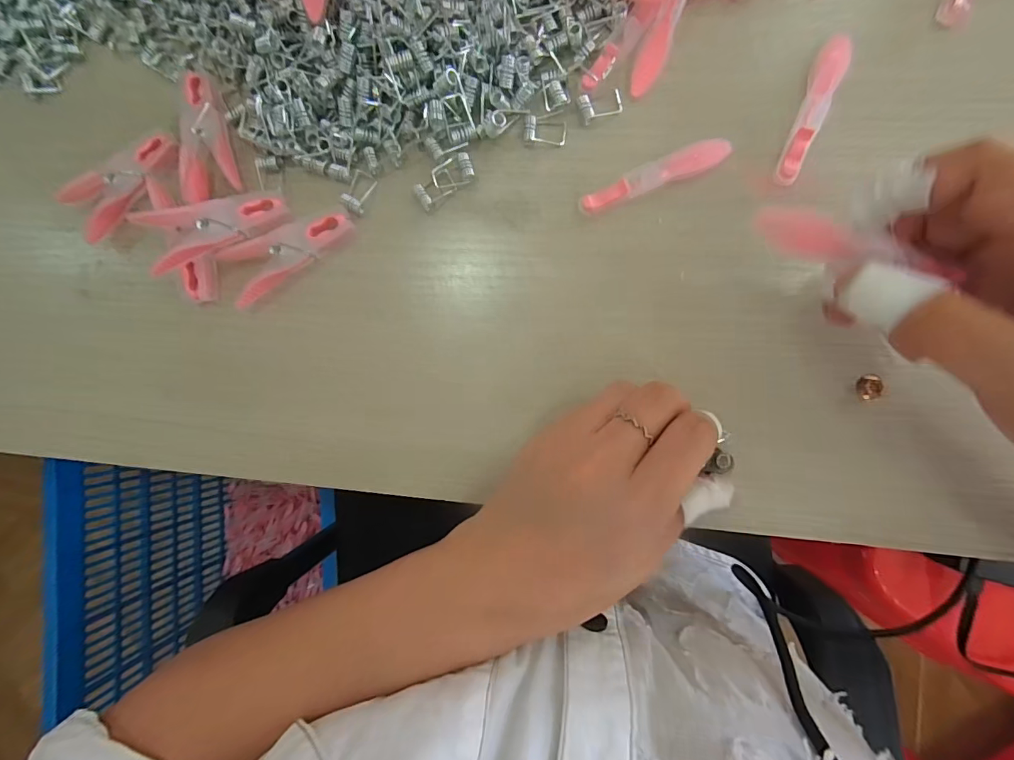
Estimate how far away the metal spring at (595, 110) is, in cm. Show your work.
Endpoints: (578, 111), (622, 98)
True size ≈ 2.4 cm
Apparent size = √((622 - 578)² + (111 - 98)²) = 46 px
Focal length ≈ 450 px
Depth = focal length × true size / apparent size = 450 × 2.4 / 46 = 23.5 cm
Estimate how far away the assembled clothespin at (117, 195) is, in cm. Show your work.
Endpoints: (59, 201), (172, 136)
True size ≈ 7.7 cm
Apparent size = √((172 - 59)² + (201 - 136)²) = 130 px
Depth = focal length × true size / apparent size = 450 × 7.7 / 130 = 26.7 cm
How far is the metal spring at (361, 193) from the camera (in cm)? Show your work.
Endpoints: (367, 174), (348, 212)
True size ≈ 2.4 cm
Apparent size = √((367 - 348)² + (212 - 174)²) = 42 px
Depth = focal length × true size / apparent size = 450 × 2.4 / 42 = 25.7 cm
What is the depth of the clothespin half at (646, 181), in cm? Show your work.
Endpoints: (579, 205), (731, 144)
True size ≈ 8.3 cm
Apparent size = √((731 - 579)² + (205 - 144)²) = 164 px
Depth = focal length × true size / apparent size = 450 × 8.3 / 164 = 22.8 cm
